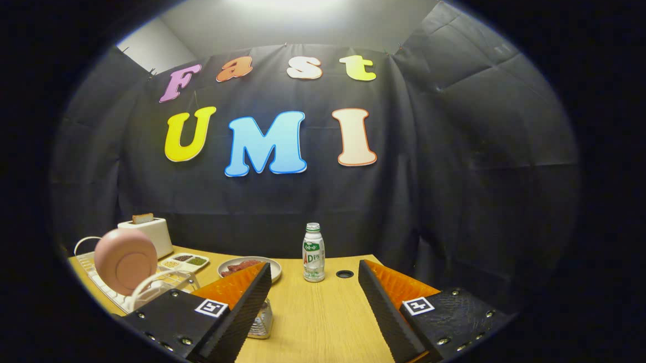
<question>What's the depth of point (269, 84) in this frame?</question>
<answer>739mm</answer>
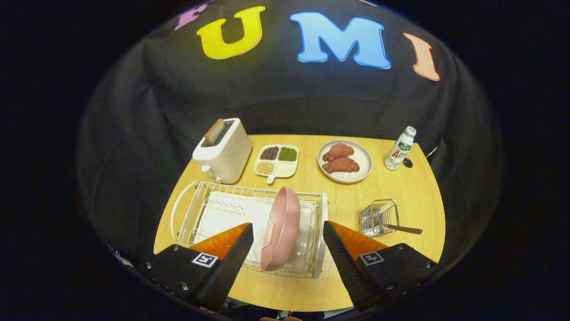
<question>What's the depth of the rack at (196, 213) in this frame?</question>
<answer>416mm</answer>
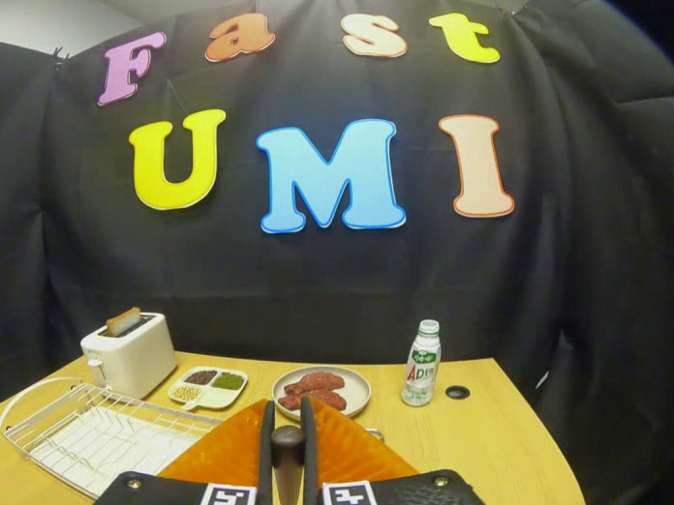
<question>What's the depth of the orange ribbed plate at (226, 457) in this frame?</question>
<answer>78mm</answer>
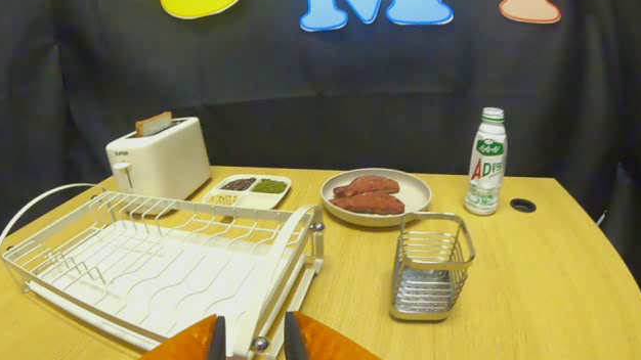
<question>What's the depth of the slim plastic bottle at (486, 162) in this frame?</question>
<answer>511mm</answer>
